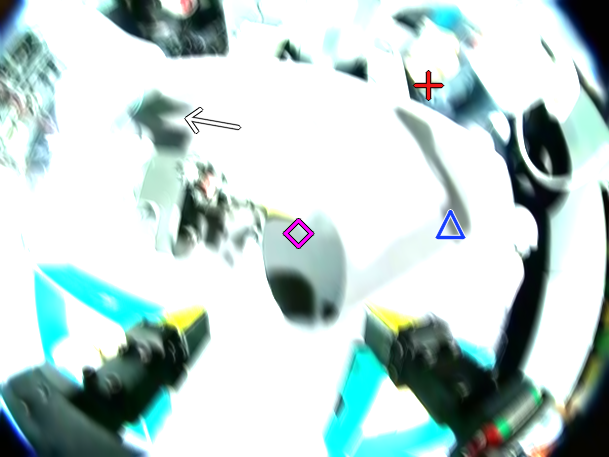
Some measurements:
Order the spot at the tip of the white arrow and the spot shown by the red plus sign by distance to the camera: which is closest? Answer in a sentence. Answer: The spot at the tip of the white arrow is closest.
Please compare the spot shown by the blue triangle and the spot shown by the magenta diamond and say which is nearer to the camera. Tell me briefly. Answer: The spot shown by the magenta diamond, it seems.
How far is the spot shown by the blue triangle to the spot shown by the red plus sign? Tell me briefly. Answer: Somewhere around 141.9 centimeters.
